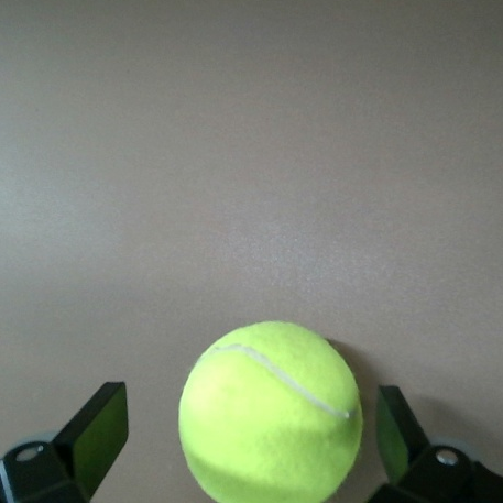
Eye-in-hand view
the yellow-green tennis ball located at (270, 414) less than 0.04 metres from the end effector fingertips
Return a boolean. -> true
